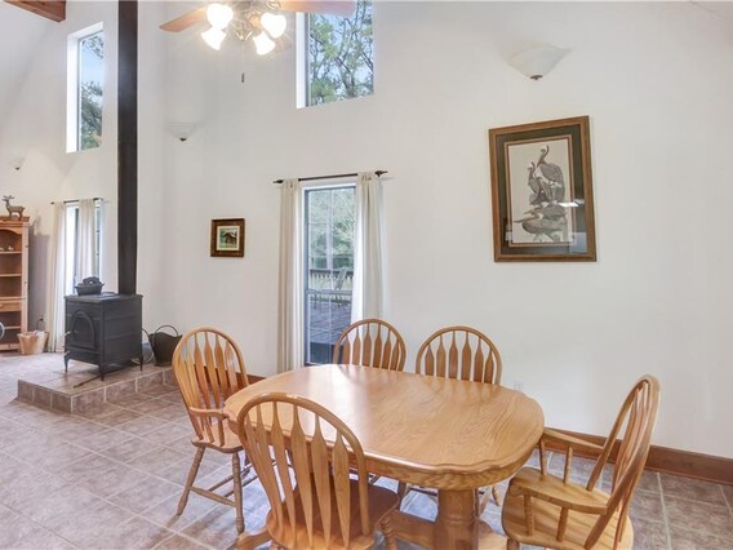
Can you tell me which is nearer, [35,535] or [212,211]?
[35,535]

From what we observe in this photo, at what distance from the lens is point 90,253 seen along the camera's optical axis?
563cm

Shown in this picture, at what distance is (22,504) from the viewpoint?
95.4 inches

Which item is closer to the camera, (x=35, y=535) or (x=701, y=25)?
(x=35, y=535)

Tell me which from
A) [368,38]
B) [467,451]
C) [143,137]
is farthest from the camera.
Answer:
[143,137]

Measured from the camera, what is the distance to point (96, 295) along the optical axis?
4.51m

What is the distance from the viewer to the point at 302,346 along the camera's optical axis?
4.25 metres

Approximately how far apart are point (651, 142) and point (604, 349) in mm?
1458

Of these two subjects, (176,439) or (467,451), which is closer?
(467,451)

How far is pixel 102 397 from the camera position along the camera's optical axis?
4067 mm

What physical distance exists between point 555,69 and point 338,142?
1891 millimetres

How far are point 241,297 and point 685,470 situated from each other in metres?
4.05

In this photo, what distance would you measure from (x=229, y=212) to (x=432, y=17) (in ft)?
9.15

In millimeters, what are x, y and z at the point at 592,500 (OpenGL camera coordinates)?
(876, -872, -1677)

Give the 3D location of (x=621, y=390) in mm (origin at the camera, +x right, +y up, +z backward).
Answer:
(1802, -817, -3069)

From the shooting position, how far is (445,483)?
4.64 ft

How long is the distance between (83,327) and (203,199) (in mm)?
1832

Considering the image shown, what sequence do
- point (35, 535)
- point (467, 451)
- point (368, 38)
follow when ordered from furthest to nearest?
point (368, 38), point (35, 535), point (467, 451)

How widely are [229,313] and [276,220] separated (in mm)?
1214

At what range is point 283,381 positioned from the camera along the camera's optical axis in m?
2.36

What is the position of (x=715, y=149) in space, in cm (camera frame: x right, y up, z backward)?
(224, 81, -280)

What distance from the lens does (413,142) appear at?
12.2 ft

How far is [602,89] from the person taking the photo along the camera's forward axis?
308cm
